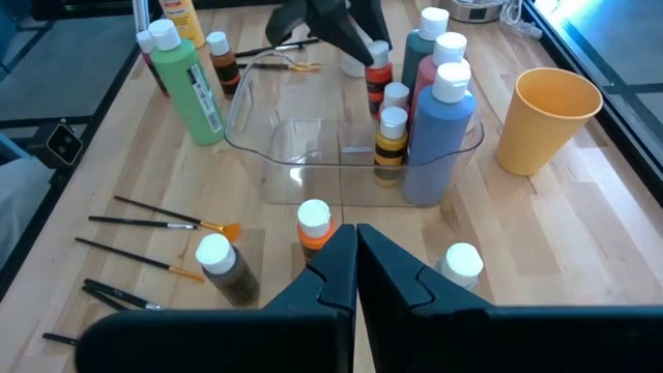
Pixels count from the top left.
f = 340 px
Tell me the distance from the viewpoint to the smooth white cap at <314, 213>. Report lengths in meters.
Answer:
0.278 meters.
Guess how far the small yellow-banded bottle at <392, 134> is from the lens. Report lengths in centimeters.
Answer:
34.7 centimeters.
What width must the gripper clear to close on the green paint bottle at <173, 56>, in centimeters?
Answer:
4.5 centimeters.
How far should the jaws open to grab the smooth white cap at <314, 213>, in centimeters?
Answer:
2.7 centimeters.
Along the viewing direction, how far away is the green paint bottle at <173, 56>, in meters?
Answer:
0.367 meters.
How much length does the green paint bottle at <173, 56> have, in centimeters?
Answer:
16.1 centimeters.
